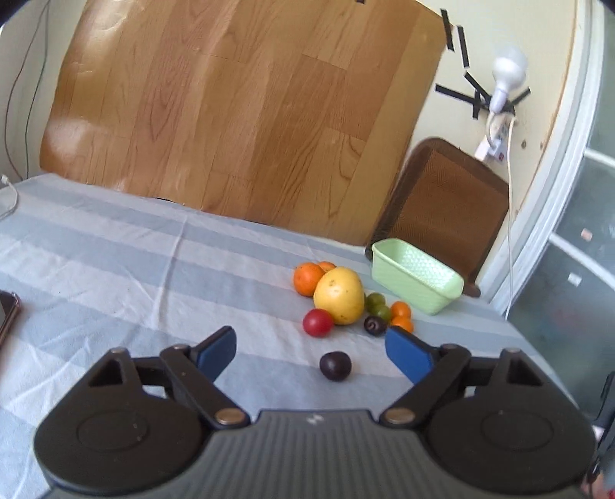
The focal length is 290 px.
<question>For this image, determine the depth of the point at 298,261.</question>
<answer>17.5 in, roughly.</answer>
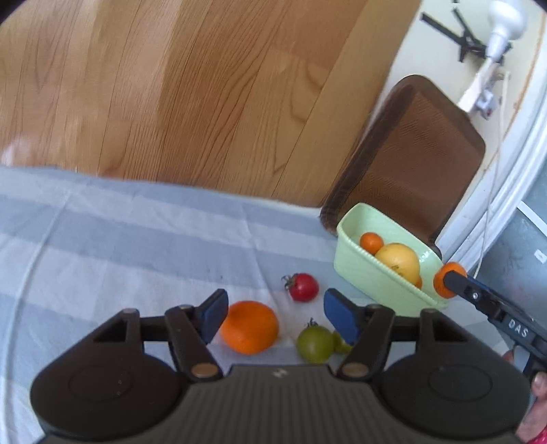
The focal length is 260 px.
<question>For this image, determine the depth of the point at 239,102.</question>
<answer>11.5 in, roughly.</answer>
